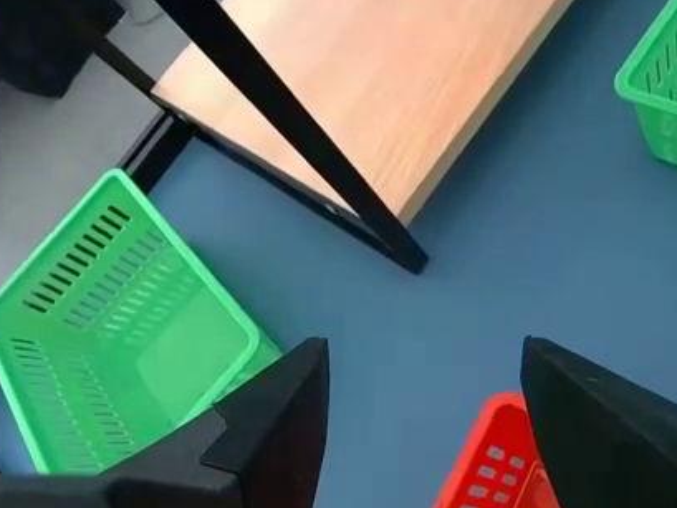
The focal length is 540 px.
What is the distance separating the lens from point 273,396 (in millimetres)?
78

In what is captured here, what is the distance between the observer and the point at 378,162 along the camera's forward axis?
0.240 meters

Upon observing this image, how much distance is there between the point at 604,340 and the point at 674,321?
2.7 cm

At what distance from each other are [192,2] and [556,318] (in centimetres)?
18.3

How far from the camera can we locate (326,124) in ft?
0.858

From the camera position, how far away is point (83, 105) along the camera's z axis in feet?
7.097

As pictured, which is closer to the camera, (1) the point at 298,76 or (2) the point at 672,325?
(2) the point at 672,325

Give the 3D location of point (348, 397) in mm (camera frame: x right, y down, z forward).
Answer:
(5, 68, 253)

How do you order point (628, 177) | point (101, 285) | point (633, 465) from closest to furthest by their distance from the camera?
point (633, 465), point (628, 177), point (101, 285)

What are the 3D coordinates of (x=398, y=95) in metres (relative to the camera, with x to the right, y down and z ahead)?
(0.028, -0.074, 0.250)

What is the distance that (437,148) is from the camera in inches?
9.03

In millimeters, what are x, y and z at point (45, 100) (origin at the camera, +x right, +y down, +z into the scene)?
(-1201, -632, 2303)

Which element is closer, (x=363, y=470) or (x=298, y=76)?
(x=363, y=470)

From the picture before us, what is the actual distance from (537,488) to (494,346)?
0.199 ft

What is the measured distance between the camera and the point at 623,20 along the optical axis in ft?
0.878

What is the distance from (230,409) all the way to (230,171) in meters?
0.290

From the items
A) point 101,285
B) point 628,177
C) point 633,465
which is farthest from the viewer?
point 101,285

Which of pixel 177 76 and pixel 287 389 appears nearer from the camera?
pixel 287 389

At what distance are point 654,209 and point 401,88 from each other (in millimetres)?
125

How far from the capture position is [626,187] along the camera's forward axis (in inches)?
9.20

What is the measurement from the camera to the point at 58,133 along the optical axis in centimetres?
216.0

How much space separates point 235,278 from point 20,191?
84.81 inches

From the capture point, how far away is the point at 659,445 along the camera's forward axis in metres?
0.059
